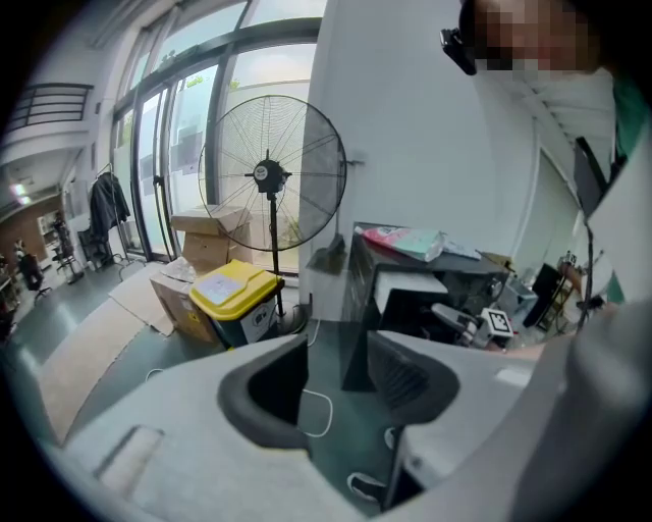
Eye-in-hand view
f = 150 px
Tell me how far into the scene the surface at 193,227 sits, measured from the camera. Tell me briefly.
About 85 cm from the camera.
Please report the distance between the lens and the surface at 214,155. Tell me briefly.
About 105 cm.
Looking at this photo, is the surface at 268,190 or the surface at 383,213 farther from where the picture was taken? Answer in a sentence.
It would be the surface at 383,213.
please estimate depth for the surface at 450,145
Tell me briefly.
Approximately 79 cm.
